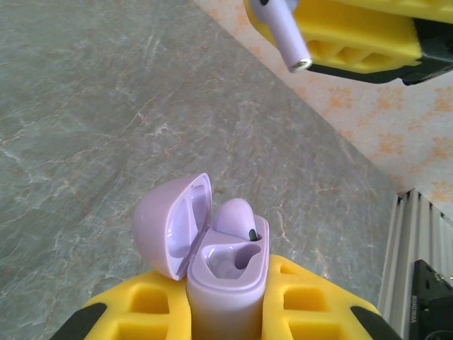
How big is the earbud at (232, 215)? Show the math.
Real span ≈ 1.2 cm
Edge pixels: (217, 211), (254, 222)
Apparent span = √((254 − 217)² + (222 − 211)²) = 39 px
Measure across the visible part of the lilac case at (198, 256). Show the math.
Real span ≈ 3.3 cm
Edge pixels: (143, 257), (268, 255)
Apparent span = √((268 − 143)² + (257 − 255)²) = 125 px
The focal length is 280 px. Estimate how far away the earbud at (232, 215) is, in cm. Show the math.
Depth = focal length × real span / apparent span = 280 × 1.2 / 39 = 8.6 cm
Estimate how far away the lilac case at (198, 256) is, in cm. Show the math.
Depth = focal length × real span / apparent span = 280 × 3.3 / 125 = 7.4 cm
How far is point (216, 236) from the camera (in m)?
0.08
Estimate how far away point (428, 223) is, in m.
0.52
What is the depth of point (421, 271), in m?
0.40
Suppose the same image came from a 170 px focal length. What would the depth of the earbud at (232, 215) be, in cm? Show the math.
Depth = focal length × real span / apparent span = 170 × 1.2 / 39 = 5.2 cm
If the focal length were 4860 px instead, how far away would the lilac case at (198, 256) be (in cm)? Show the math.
Depth = focal length × real span / apparent span = 4860 × 3.3 / 125 = 128.3 cm
